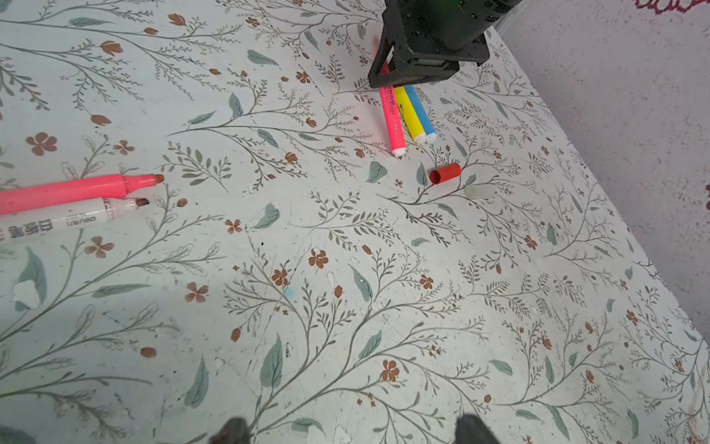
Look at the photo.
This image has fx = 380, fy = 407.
Along the viewing direction, how far away is point x=95, y=123?
Options: 11 in | 16 in | 7 in
11 in
What is the depth value of point x=432, y=169?
Options: 17 in | 73 in | 45 in | 27 in
17 in
What is the distance between point x=183, y=275 and point x=432, y=169, measured point to point?
Options: 6 in | 19 in | 4 in | 11 in
11 in
Of the two, point x=183, y=275 and point x=490, y=250, which is closest to the camera?
Options: point x=490, y=250 | point x=183, y=275
point x=183, y=275
Is point x=298, y=353 more distant from the camera than 24 in?
Options: Yes | No
No
Point x=95, y=324 and point x=245, y=49: which is further from the camera?
Options: point x=245, y=49 | point x=95, y=324
point x=245, y=49
Kindly provide the distance between point x=298, y=353 and point x=245, y=49.
Options: 5 in | 11 in
11 in
